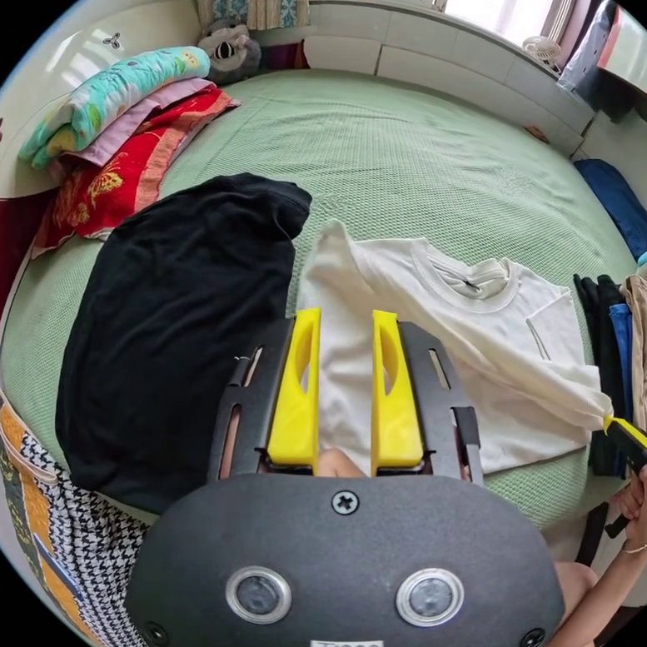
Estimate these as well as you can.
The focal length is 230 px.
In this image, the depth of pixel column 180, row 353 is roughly 9 inches.
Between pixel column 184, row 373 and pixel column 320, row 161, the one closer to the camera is pixel column 184, row 373.
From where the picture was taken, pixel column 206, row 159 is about 17 inches away.
